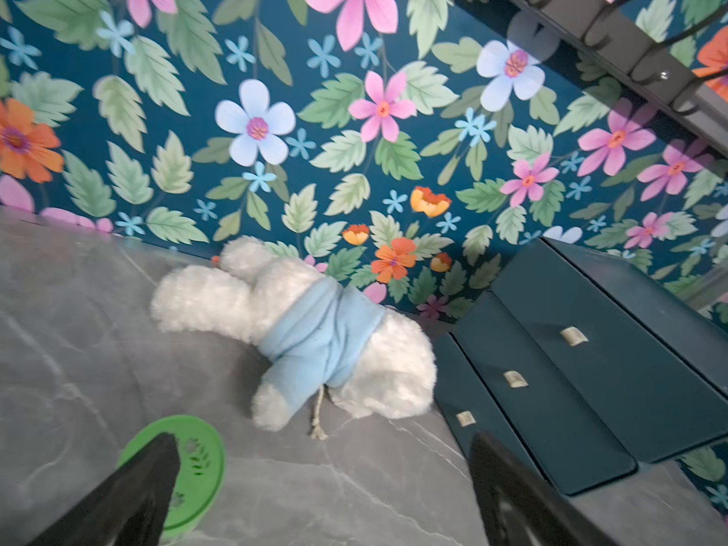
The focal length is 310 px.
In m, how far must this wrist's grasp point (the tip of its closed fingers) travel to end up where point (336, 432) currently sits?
0.253

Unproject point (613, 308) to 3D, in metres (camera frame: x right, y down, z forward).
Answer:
(0.219, 0.030, 0.298)

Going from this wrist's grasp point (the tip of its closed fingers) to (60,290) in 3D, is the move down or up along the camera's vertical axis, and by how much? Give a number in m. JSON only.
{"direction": "up", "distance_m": 0.035}

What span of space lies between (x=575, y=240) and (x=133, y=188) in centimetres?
66.9

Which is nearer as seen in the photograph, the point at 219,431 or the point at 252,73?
the point at 219,431

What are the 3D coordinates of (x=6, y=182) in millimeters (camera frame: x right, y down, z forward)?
(-446, -107, 328)

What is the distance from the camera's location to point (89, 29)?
10.91 inches

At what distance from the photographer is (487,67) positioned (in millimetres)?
368

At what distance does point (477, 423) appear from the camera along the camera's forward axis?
0.376 m

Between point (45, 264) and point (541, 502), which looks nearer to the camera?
point (541, 502)

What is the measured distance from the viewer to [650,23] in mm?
370

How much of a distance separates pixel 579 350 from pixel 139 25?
0.528 metres

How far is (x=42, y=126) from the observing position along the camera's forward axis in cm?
30.9

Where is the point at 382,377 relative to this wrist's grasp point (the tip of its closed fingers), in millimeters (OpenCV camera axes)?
(27, 44, 204)

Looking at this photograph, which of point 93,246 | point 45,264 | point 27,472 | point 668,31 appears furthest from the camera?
point 668,31

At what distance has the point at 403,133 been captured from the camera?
1.291 feet

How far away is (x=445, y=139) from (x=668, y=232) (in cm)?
43.4

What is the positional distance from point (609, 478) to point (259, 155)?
1.525ft

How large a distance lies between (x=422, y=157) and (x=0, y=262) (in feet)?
1.621

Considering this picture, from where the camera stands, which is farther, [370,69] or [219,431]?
[370,69]

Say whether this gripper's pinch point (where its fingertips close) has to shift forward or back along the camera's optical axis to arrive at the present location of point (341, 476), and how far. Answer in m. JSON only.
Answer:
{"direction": "forward", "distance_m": 0.199}

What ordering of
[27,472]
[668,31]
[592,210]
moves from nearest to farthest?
1. [27,472]
2. [668,31]
3. [592,210]

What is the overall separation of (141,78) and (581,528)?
0.452 meters

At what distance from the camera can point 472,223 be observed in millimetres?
488

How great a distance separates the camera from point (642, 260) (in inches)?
23.38

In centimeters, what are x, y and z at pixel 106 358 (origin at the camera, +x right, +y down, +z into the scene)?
(-24.3, 7.5, 25.8)

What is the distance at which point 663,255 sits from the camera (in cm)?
59.2
